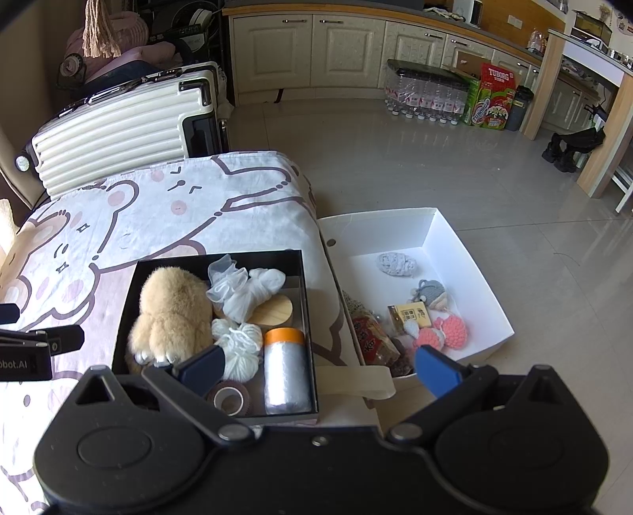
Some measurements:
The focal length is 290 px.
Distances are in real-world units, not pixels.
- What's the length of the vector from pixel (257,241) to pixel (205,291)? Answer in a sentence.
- Pixel (257,241) and pixel (205,291) are 14.4 centimetres apart.
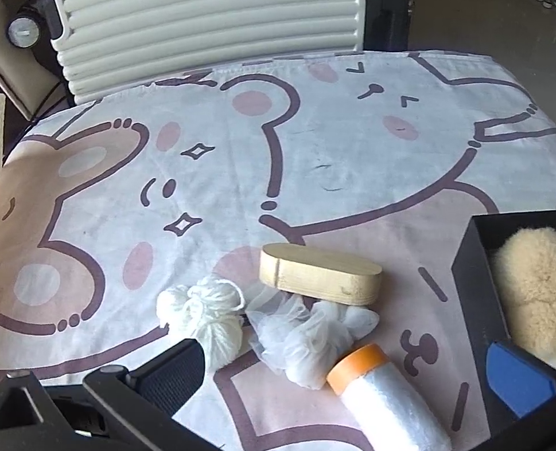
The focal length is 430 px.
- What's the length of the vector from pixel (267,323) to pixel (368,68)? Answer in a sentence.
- Pixel (267,323) and pixel (368,68) are 37.7 centimetres apart.
